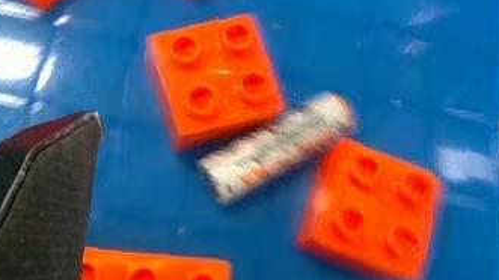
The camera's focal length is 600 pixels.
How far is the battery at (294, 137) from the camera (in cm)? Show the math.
True span ≈ 4.5 cm
Edges: (212, 183), (351, 107)
Span in pixels = sqrt((351 - 212)^2 + (183 - 107)^2) = 158 px
Depth = focal length * true span / span in pixels = 600 * 4.5 / 158 = 17.1 cm
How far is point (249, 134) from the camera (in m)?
0.17
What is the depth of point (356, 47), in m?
0.19
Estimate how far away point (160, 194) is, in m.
0.16
